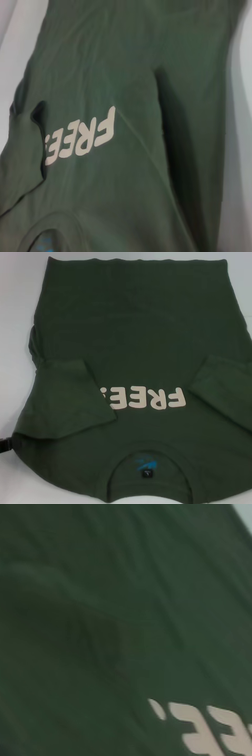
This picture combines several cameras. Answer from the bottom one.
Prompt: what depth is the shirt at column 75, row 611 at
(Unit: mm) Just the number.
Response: 369

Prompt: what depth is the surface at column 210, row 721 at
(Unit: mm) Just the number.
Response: 405

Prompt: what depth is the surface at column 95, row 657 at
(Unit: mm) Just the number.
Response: 358

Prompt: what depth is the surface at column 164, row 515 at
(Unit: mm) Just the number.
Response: 582

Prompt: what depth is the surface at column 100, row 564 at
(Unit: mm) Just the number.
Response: 437

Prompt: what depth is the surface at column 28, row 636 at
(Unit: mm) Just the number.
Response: 323

